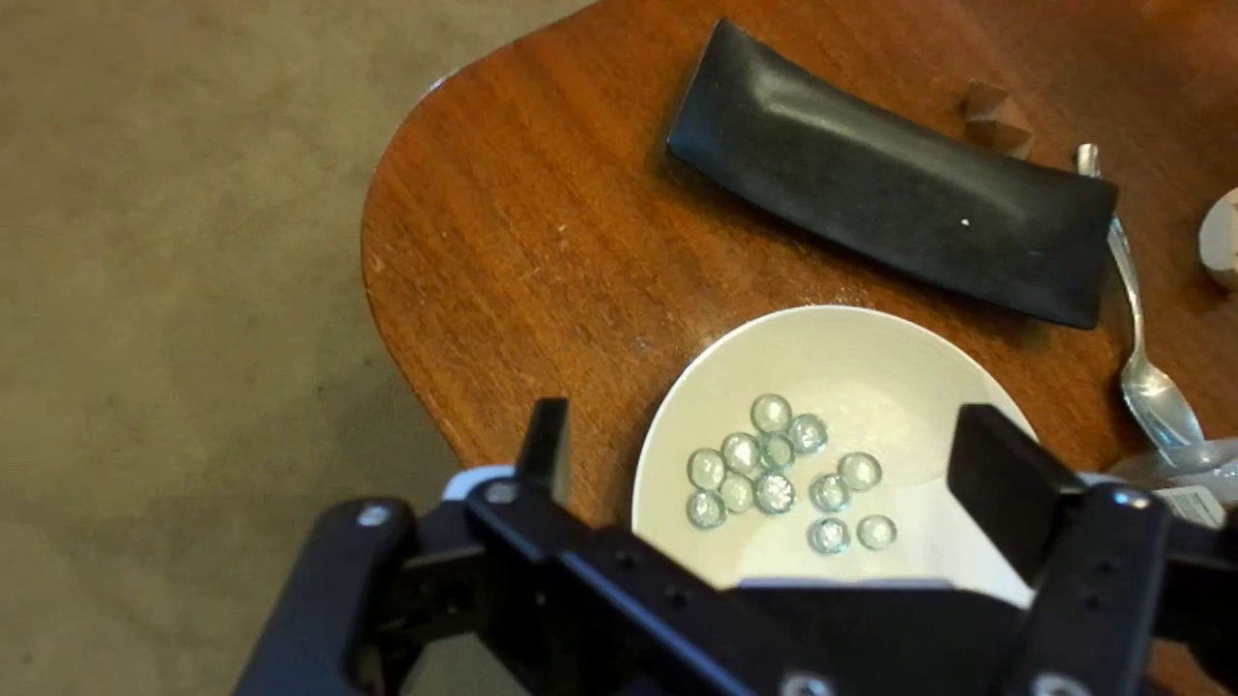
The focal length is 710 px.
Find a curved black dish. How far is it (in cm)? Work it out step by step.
Location: (891, 185)
Edge pixels: (686, 92), (1103, 269)
Size in the image = sqrt((1103 - 686)**2 + (269 - 92)**2) = 453 px
Physical size ~ 25.7 cm
Depth = focal length * physical size / size in the image = 710 * 25.7 / 453 = 40.3 cm
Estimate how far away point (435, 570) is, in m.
0.11
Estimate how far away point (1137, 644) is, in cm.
7.7
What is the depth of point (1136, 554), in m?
0.09
